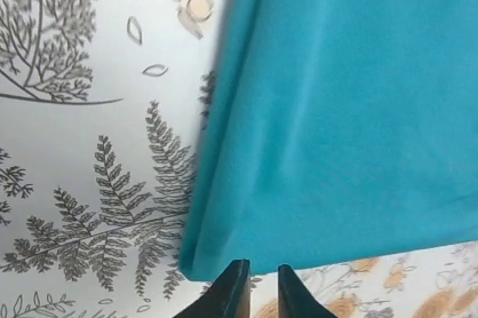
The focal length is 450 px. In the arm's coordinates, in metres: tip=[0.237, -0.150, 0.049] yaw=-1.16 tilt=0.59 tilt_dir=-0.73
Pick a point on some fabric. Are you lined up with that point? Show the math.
Fabric: pixel (17, 278)
Going straight down, the gripper lands at: (227, 233)
Error right in the picture ~ -0.070 m
Error up in the picture ~ 0.002 m
Picture right, in the arm's axes = (cos(yaw), sin(yaw)) = (cos(-1.16), sin(-1.16)) = (0.399, -0.917)
Picture up, in the arm's axes = (-sin(yaw), cos(yaw)) = (0.917, 0.399)
Move = error right * picture right + error up * picture up = -0.070 * (0.399, -0.917) + 0.002 * (0.917, 0.399) = (-0.026, 0.065) m
New position = tip + move = (0.237, -0.150) + (-0.026, 0.065) = (0.211, -0.085) m
Distance to move = sqrt((-0.026)**2 + 0.065**2) = 0.070 m
Lined up (within 0.02 m)? 0.070 >= 0.02, so no
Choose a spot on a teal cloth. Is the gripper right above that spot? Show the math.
Teal cloth: pixel (414, 86)
Going straight down, the gripper lands at: (227, 233)
Error right in the picture ~ 0.084 m
Error up in the picture ~ 0.040 m
Picture right, in the arm's axes = (cos(yaw), sin(yaw)) = (cos(-1.16), sin(-1.16)) = (0.399, -0.917)
Picture up, in the arm's axes = (-sin(yaw), cos(yaw)) = (0.917, 0.399)
Move = error right * picture right + error up * picture up = 0.084 * (0.399, -0.917) + 0.040 * (0.917, 0.399) = (0.070, -0.061) m
New position = tip + move = (0.237, -0.150) + (0.070, -0.061) = (0.307, -0.211) m
Distance to move = sqrt(0.070**2 + (-0.061)**2) = 0.093 m
Lined up (within 0.02 m)? 0.093 >= 0.02, so no
